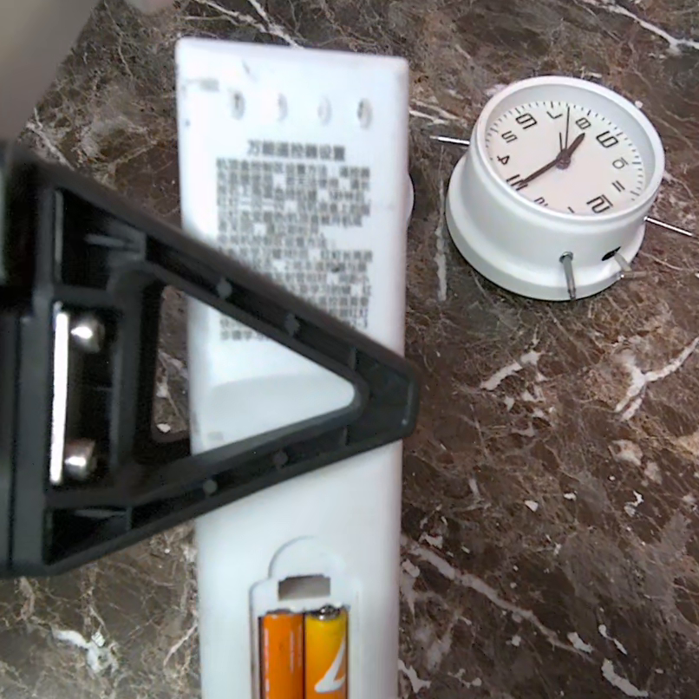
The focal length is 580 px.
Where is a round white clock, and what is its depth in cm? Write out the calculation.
Pixel: (557, 177)
Edges: (518, 292), (589, 81)
Size in pixels = sqrt((589 - 518)**2 + (292 - 81)**2) = 223 px
Physical size ~ 12.1 cm
Depth = focal length * physical size / size in pixels = 580 * 12.1 / 223 = 31.5 cm
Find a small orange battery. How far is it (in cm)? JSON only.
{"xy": [325, 624], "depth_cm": 13.4}
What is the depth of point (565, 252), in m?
0.304
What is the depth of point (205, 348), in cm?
12.3
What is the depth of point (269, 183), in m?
0.120
